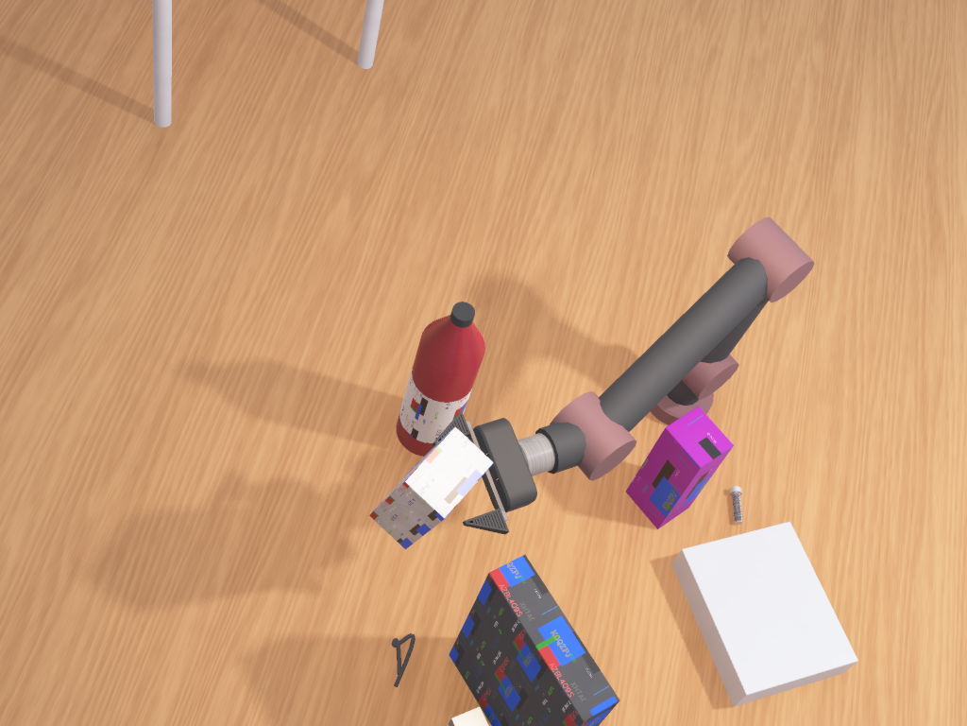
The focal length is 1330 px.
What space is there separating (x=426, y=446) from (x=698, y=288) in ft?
1.924

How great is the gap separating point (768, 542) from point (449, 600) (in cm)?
47.3

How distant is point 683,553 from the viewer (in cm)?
188.6

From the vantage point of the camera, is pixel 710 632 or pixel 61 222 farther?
pixel 61 222

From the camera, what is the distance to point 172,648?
1.719m

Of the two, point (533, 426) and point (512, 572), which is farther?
point (533, 426)

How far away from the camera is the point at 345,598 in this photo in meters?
1.801

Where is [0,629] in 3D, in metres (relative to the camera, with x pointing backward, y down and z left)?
(-1.689, 0.338, 0.613)

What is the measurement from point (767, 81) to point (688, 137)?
24.3 cm

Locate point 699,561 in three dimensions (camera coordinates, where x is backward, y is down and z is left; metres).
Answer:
(-1.882, 0.280, -0.305)

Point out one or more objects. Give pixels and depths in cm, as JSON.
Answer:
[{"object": "box", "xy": [763, 613], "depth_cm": 185.8}]

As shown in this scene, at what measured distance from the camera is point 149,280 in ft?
6.612

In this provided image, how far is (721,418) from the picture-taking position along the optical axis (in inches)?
82.12

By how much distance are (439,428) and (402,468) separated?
9.5 centimetres

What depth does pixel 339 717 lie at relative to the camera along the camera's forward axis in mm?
1713

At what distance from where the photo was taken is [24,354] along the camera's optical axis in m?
1.906

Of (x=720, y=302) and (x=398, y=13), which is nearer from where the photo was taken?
(x=720, y=302)

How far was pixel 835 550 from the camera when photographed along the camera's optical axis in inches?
78.56
